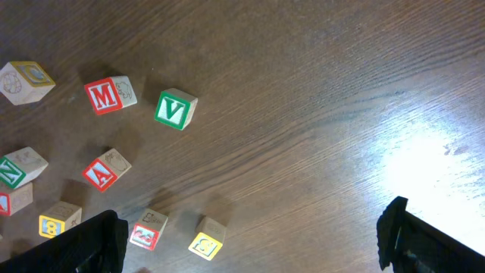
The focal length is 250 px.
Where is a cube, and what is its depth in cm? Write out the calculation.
Pixel: (176, 108)
Edge pixels: (158, 101), (191, 115)
Apparent span = √((191 - 158)² + (115 - 101)²) = 36 px
Actual span ≈ 3.3 cm
Distance = focal length · actual span / apparent span = 250 · 3.3 / 36 = 22.9 cm
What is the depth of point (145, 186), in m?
0.30
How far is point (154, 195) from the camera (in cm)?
30.0
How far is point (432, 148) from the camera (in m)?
0.26
